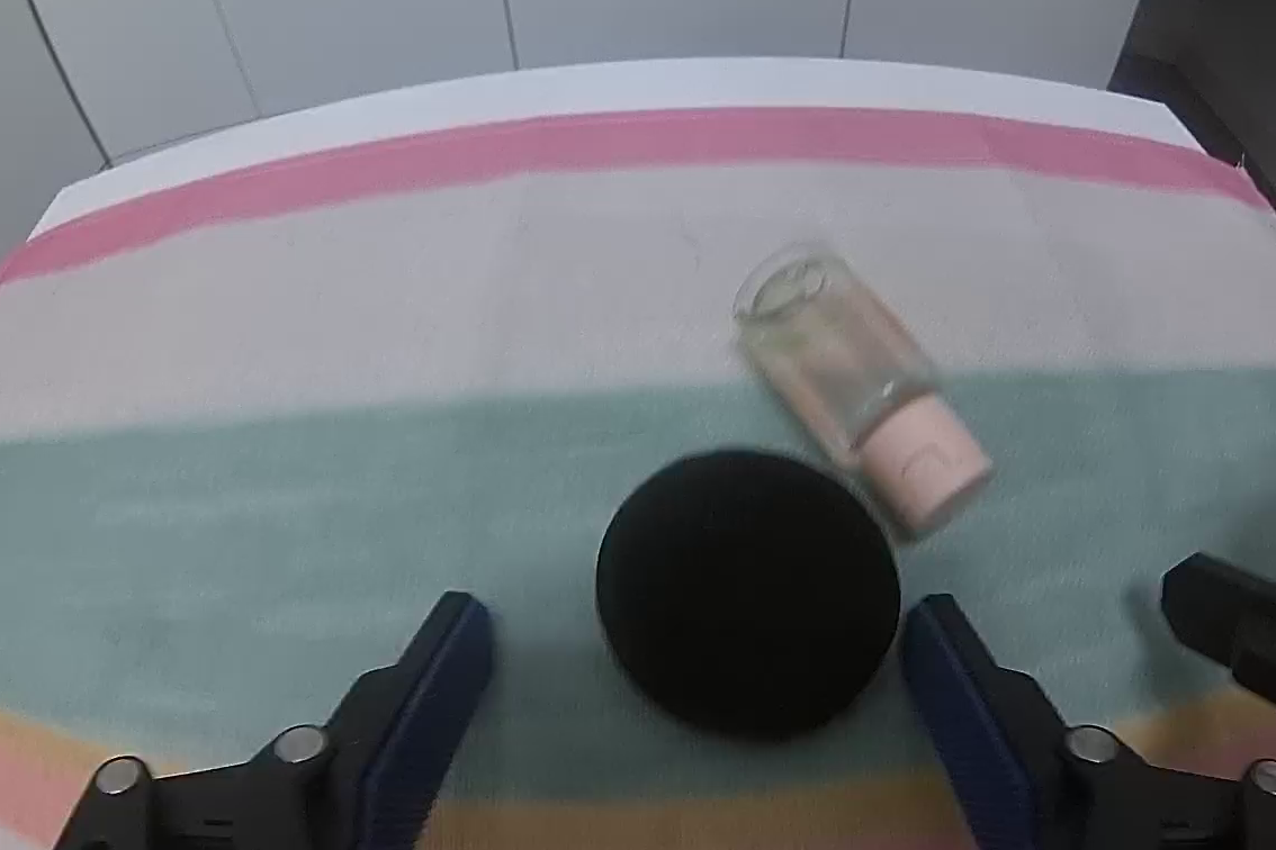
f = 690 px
Could you check which is nearer to the camera, the black round disc or the striped cloth?
The black round disc.
Give your best guess for how wide the black round disc is.
About 5.2 cm.
What distance separates the pink cap from the camera?
About 11.8 cm.
